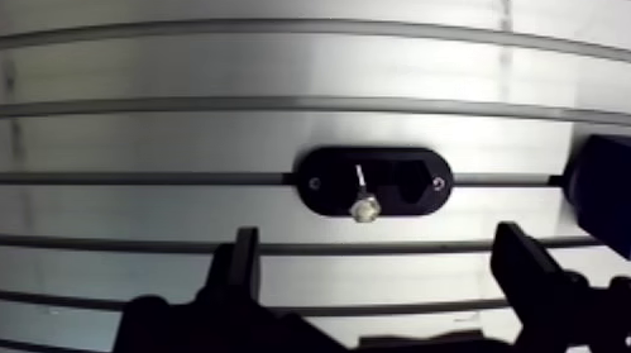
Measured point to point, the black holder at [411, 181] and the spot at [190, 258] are 16 centimetres apart.
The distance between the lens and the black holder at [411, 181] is 31 centimetres.
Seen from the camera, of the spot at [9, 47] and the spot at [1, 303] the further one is the spot at [1, 303].
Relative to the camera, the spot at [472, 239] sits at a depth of 34 centimetres.
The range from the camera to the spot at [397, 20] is 30 centimetres.
